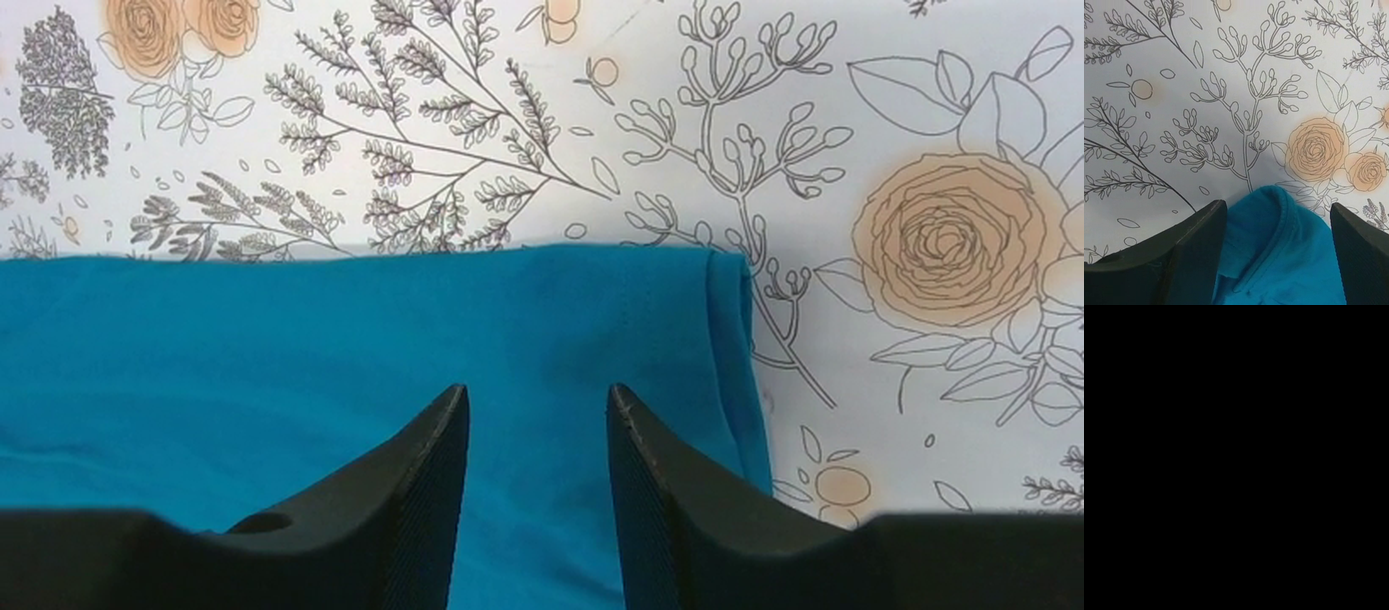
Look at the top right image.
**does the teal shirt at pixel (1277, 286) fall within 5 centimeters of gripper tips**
nope

